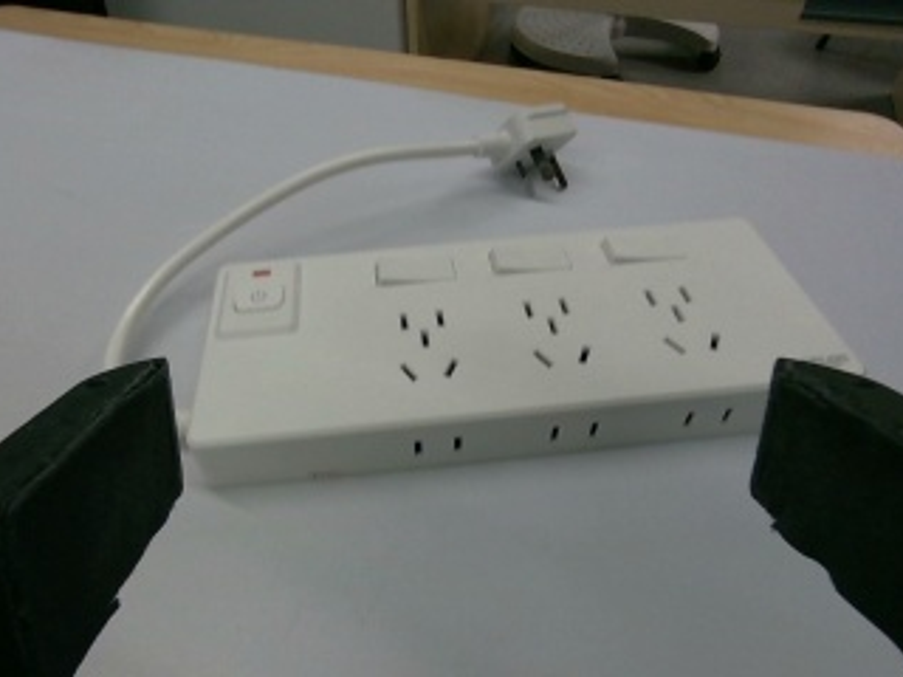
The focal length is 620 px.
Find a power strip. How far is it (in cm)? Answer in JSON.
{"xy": [478, 351], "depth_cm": 20.3}
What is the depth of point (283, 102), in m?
0.392
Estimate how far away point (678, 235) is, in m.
0.241
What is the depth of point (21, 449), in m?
0.068
